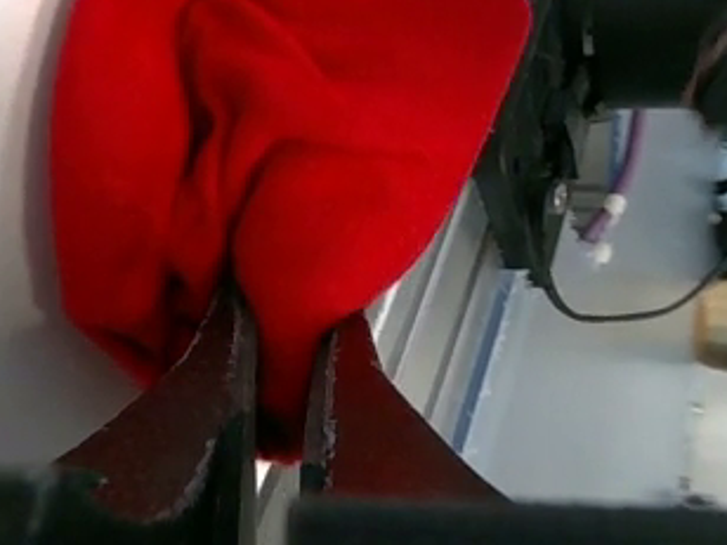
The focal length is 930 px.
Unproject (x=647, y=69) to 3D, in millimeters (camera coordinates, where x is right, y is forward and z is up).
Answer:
(95, 307, 68)

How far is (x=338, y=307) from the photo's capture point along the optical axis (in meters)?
0.125

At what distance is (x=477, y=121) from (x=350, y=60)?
0.070 feet

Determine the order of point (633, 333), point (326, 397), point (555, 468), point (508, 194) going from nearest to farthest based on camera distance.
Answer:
point (326, 397), point (508, 194), point (555, 468), point (633, 333)

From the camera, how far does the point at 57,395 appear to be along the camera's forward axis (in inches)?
5.30

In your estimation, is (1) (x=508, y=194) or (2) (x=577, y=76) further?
(2) (x=577, y=76)

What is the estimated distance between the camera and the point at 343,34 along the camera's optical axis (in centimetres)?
13.6

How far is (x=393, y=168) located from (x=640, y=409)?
44.8cm

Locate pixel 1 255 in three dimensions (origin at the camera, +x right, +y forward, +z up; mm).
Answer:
(-49, 123, 2)

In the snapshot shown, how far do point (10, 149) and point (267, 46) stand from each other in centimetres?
3.8

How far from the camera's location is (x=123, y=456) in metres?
0.081

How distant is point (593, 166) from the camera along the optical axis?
1.270 ft

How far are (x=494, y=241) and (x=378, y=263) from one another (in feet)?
0.556

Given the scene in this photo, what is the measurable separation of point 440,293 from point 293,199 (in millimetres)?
135

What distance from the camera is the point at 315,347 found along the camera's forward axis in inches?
4.64

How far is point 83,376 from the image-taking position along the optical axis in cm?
13.9

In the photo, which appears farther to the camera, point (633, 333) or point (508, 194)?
point (633, 333)

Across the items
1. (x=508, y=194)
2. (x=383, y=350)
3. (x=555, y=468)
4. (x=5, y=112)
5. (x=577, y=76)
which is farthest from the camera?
(x=555, y=468)

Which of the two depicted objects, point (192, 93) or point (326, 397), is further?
point (192, 93)

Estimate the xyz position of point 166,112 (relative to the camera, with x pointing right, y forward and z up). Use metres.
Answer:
(-0.028, 0.129, 0.023)

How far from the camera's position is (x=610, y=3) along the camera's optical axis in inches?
12.02

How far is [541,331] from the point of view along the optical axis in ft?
1.118

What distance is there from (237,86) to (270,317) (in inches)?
1.31
